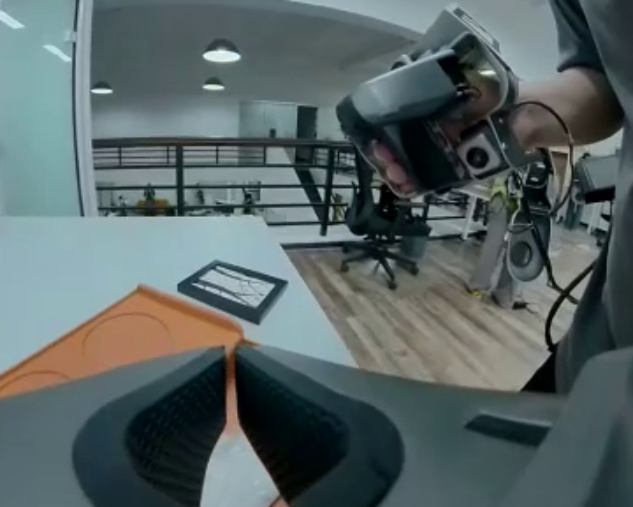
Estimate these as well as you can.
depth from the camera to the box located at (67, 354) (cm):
16.5
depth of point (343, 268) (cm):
217.7
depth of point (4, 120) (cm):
52.6
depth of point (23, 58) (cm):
53.7
